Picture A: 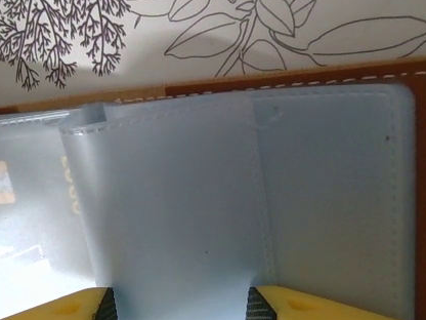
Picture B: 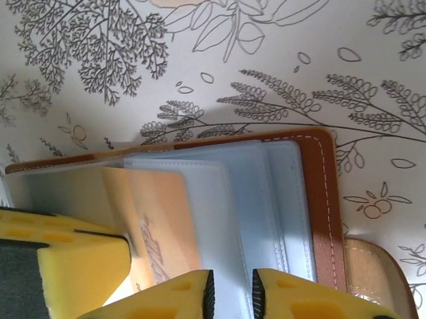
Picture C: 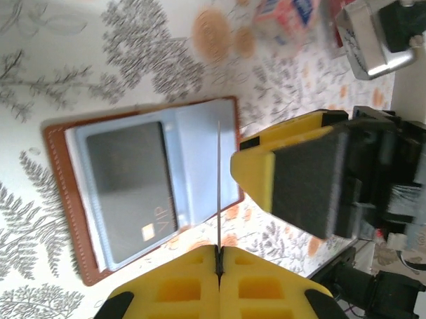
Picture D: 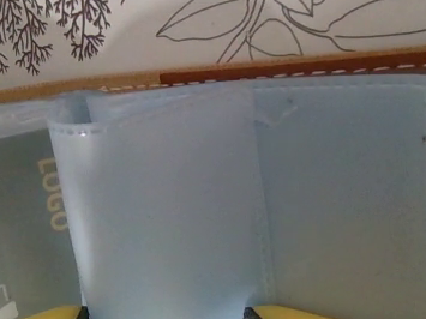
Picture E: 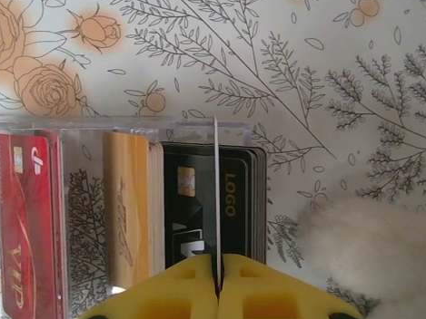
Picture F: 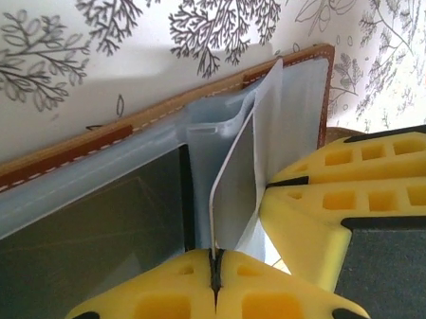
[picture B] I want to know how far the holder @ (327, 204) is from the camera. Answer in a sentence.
The estimated depth of the holder @ (327, 204) from the camera is 10.3 centimetres.
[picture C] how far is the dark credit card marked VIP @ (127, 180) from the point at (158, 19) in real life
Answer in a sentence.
The vector from the point at (158, 19) to the dark credit card marked VIP @ (127, 180) has a length of 11.0 centimetres.
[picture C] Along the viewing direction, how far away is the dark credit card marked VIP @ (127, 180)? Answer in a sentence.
The image puts the dark credit card marked VIP @ (127, 180) at a depth of 17.5 centimetres.
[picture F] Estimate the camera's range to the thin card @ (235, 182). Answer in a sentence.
Relative to the camera, the thin card @ (235, 182) sits at a depth of 10.4 centimetres.
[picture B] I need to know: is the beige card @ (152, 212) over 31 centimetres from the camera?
No
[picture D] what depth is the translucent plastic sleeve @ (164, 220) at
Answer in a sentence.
Along the camera's viewing axis, the translucent plastic sleeve @ (164, 220) is 7.7 centimetres out.
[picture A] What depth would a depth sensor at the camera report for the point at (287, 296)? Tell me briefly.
The depth of the point at (287, 296) is 8.4 centimetres.
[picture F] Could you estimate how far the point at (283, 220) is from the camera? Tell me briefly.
The depth at the point at (283, 220) is 12.3 centimetres.
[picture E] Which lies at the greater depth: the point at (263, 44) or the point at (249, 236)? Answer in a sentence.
Of the pair the point at (263, 44) and the point at (249, 236), the one farther out is the point at (263, 44).
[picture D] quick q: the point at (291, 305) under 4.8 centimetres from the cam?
No
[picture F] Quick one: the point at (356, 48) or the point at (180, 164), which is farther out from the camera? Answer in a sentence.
Ranking the point at (180, 164) and the point at (356, 48) by depth, the farther comes out as the point at (356, 48).
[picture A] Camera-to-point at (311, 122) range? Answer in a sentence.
The distance between the lens and the point at (311, 122) is 7.7 centimetres.
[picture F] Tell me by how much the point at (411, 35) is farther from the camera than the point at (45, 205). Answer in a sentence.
The distance from the camera to the point at (411, 35) exceeds that to the point at (45, 205) by 16.2 centimetres.
